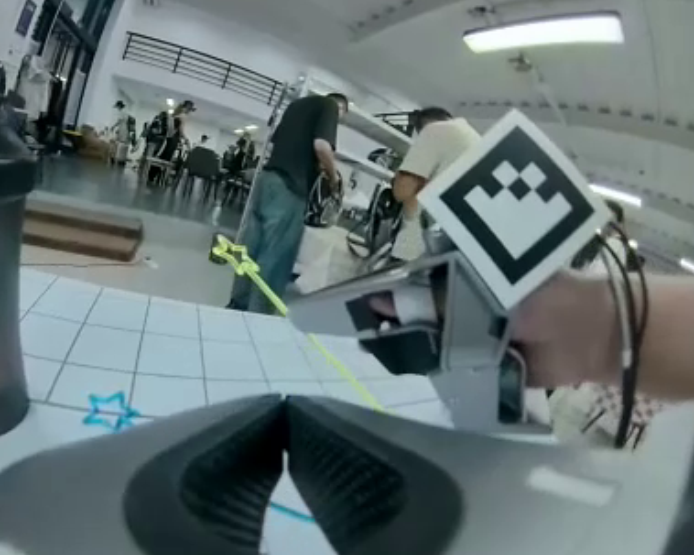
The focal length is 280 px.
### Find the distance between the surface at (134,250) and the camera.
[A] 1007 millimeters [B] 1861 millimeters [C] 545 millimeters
B

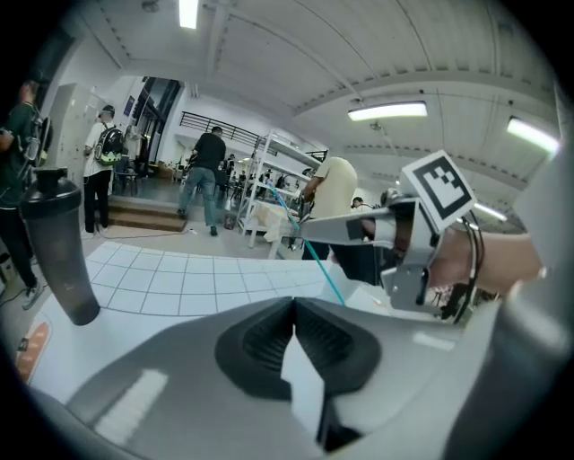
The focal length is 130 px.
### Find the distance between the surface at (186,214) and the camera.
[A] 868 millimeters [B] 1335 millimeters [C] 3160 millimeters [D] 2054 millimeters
D

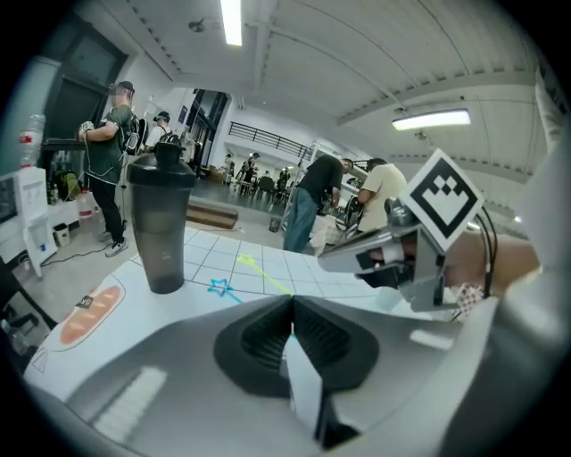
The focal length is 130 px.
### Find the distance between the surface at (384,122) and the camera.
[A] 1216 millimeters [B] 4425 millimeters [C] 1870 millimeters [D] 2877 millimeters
C

